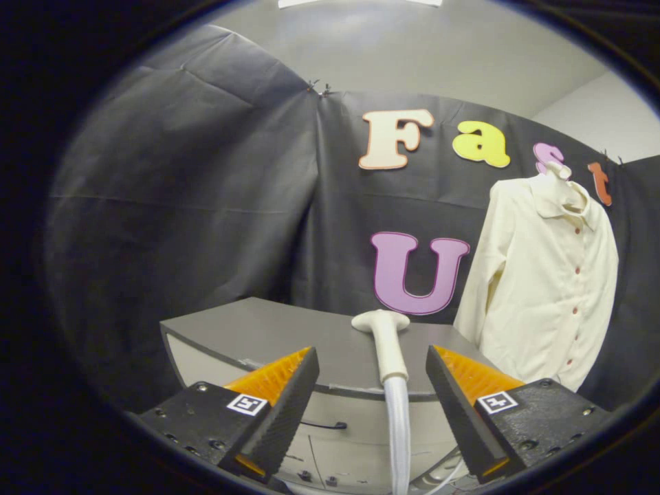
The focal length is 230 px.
- Work out how far the grey table located at <263, 334> is from the cream button-up shirt located at <548, 274>. Report lengths in centimeters. Tell me briefly.
- Around 52.6cm.
- Now determine: the grey table located at <263, 334> or the surface at <465, 254>, which is farther from the camera? Tell me briefly.
- The surface at <465, 254> is the farther one.
- How much farther from the viewer is the surface at <518, 117> than the cream button-up shirt located at <548, 274>, in centimeters? Tell me briefly.
- The surface at <518, 117> is 32.8cm farther back.
- Need to know if the surface at <313, 117> is further from the camera than the surface at <522, 208>.
- Yep
- I want the one farther from the camera, the surface at <503, 384> or the surface at <225, 291>. Tell me briefly.
- The surface at <225, 291> sits farther back.
